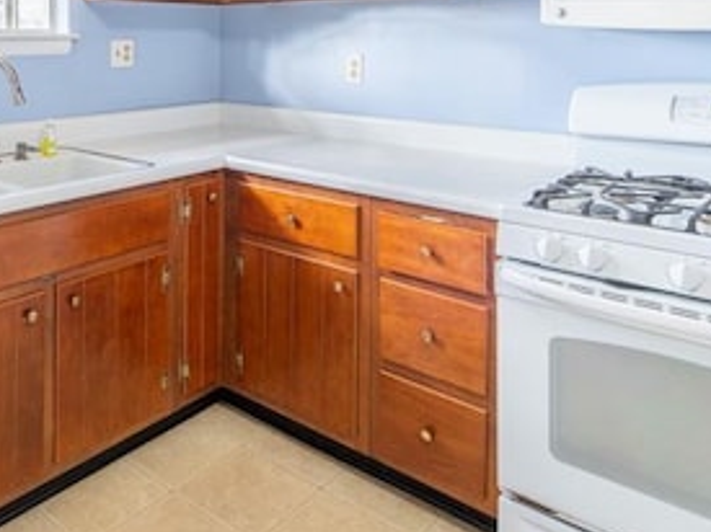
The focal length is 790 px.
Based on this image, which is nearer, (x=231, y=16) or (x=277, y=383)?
(x=277, y=383)

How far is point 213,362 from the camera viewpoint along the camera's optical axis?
2.78 metres

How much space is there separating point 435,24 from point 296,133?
0.72 meters

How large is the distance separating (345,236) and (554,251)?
2.26ft

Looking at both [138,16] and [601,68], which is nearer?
[601,68]

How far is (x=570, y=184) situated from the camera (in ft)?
7.13

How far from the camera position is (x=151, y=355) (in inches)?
97.9

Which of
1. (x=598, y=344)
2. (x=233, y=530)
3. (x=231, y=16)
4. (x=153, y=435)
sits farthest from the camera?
(x=231, y=16)

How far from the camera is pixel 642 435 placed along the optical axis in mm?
1869

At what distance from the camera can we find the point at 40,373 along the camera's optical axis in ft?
6.89

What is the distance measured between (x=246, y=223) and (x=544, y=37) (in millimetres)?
1110

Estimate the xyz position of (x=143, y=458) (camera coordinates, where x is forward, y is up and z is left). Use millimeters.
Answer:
(2528, -610, 685)

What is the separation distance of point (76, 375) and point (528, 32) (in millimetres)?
1744

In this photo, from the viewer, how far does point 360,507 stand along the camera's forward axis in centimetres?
239

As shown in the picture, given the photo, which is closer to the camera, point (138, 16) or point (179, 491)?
point (179, 491)

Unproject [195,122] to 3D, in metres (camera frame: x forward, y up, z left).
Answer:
(3.27, 0.61, 0.69)

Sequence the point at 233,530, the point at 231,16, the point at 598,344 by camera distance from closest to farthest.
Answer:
the point at 598,344 < the point at 233,530 < the point at 231,16

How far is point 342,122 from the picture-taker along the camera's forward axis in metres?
3.02

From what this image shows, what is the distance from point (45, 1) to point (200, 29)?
2.38ft

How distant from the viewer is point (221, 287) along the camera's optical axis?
2.72 m

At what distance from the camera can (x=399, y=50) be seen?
9.36 feet

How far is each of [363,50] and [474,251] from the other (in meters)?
1.15

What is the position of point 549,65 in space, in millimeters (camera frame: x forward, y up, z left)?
(2544, 631, -587)
